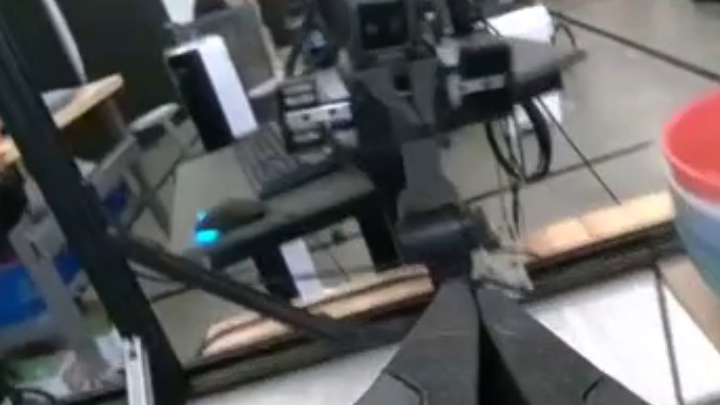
Relative to the camera, point x=372, y=340 sits at a depth of 81.6 cm.
Relative to the camera, point x=605, y=30 sits at a depth of 516.3 cm.
Relative to the camera, point x=668, y=17 sits at a depth of 506.9 cm.
